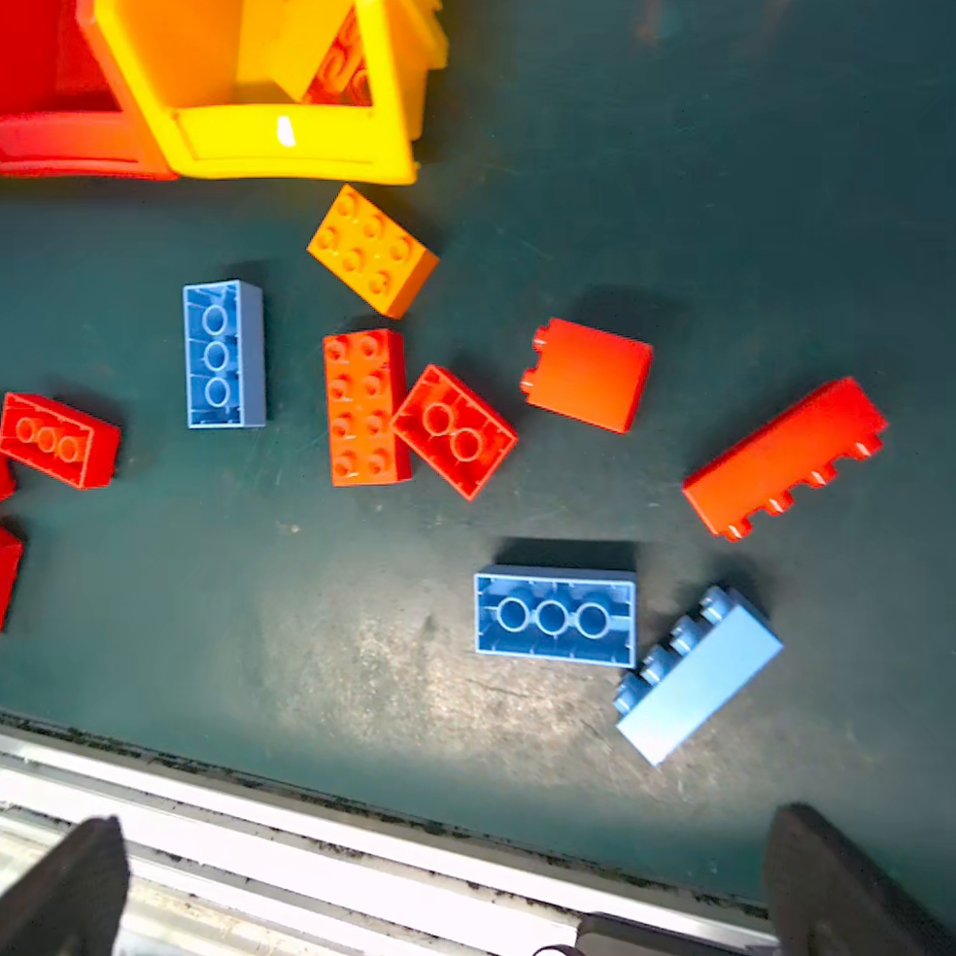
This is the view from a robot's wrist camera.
Query: Which side of the odd-shaped orange lego at pixel [362, 244], right or left in the image, would need padding to protect it from a sideways knock against the blue brick at pixel [693, 673]? Format: JSON
Result: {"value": "right"}
Query: Cropping in from just one edge, from which edge, bottom or top, would the blue brick at pixel [693, 673] survive longer than the odd-shaped orange lego at pixel [362, 244]? Format: JSON
Result: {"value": "top"}
Query: Suppose the image were accidentally flipped horizontally. Would the blue brick at pixel [693, 673] then show up to the right or left of the odd-shaped orange lego at pixel [362, 244]? Format: JSON
Result: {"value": "left"}
Query: In standard image coordinates, where y grows downward, which of the blue brick at pixel [693, 673] or the odd-shaped orange lego at pixel [362, 244] has the larger y value? Format: JSON
Result: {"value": "the blue brick"}
